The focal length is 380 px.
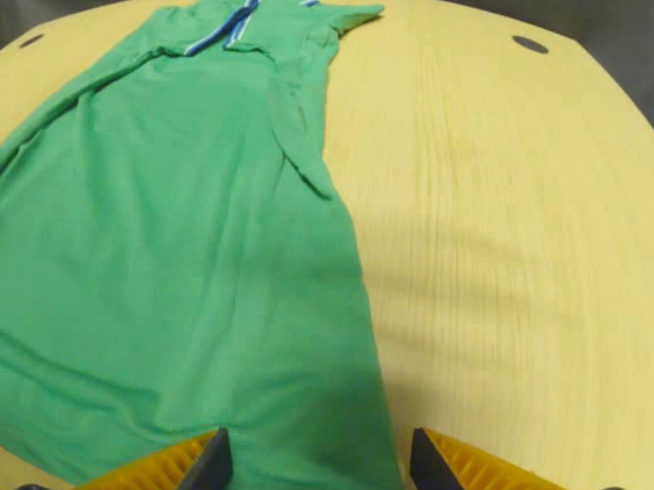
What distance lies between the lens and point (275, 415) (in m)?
0.14

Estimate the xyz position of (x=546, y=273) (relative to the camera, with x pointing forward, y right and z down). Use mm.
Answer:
(188, 127, 16)

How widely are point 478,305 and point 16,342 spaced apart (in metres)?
0.24

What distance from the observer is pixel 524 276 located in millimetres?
186

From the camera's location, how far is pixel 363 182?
216 millimetres

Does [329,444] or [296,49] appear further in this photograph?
[296,49]

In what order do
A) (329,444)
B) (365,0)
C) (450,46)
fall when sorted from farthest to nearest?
(365,0), (450,46), (329,444)

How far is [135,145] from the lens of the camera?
22.0 centimetres

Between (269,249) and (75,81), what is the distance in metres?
0.28

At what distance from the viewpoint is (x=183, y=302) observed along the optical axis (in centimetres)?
16.3

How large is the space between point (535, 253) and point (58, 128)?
35.4cm

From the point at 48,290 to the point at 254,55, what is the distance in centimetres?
27.3

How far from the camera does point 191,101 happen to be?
0.25 m

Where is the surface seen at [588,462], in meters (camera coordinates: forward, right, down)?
(0.126, 0.140, 0.125)

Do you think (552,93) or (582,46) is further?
(582,46)

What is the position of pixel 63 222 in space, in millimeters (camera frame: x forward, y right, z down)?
(180, -156, -19)

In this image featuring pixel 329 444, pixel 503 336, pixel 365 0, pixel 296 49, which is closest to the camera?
pixel 329 444

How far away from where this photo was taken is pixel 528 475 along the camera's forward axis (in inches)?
3.40

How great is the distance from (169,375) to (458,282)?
0.488ft

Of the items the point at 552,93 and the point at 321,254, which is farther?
the point at 552,93

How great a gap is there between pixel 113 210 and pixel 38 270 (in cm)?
6.0

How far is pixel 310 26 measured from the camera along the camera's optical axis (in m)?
0.33

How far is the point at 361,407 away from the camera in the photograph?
0.14 m
